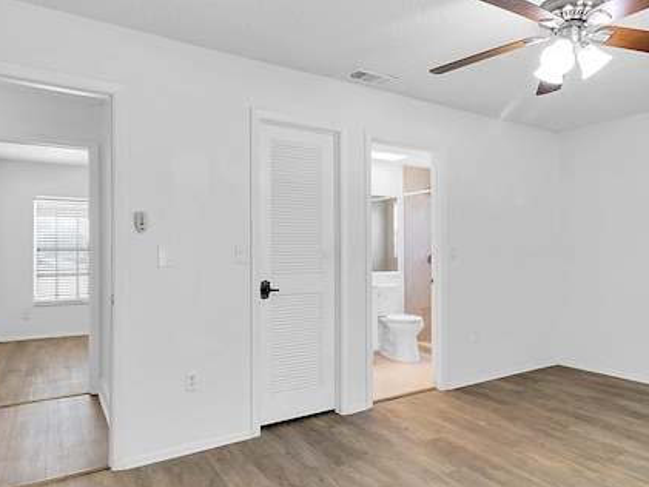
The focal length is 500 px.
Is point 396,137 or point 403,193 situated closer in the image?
point 396,137

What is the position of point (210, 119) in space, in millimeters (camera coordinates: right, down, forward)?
(-681, -754, 3126)

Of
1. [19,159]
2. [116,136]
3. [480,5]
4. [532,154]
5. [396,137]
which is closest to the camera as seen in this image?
[480,5]

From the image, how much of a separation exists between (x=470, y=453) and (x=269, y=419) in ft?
4.48

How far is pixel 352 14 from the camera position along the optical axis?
2622mm

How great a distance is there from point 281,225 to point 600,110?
117 inches

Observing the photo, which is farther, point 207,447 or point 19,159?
point 19,159

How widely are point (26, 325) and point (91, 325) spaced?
148 inches

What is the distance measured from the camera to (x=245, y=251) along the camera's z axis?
3.21 meters

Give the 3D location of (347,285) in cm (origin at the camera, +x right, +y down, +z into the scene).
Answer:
(18, 31, 363)

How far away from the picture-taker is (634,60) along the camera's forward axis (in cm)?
304

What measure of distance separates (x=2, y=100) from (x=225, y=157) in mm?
2086

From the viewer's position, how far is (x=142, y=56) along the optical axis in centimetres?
295

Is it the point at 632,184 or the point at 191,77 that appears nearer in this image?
the point at 191,77

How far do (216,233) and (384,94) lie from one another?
1708mm

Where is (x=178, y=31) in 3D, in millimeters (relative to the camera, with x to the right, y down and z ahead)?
(-808, -1189, 2913)

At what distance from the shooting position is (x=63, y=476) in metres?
2.76

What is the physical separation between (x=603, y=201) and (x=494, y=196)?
3.65 feet

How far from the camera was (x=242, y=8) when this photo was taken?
2.61 m

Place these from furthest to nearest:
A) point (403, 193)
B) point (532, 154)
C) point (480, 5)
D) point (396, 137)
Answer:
point (403, 193), point (532, 154), point (396, 137), point (480, 5)

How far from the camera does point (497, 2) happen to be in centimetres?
176

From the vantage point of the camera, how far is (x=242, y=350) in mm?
3195

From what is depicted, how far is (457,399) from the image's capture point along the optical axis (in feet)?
12.6
